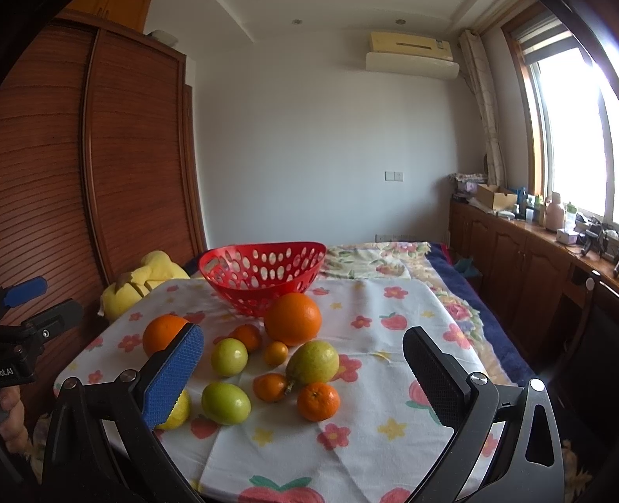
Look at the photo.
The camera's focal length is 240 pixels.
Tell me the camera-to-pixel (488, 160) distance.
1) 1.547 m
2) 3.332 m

1

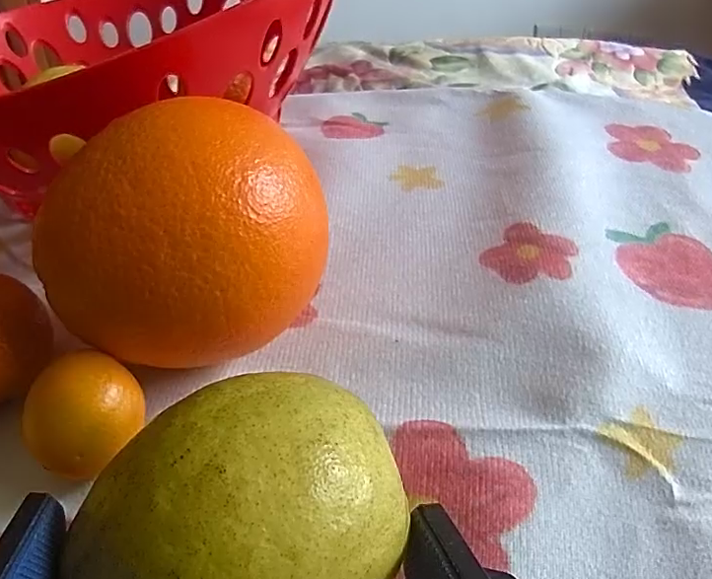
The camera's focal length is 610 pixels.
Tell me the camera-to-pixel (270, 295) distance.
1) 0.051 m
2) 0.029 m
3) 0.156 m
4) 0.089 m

3

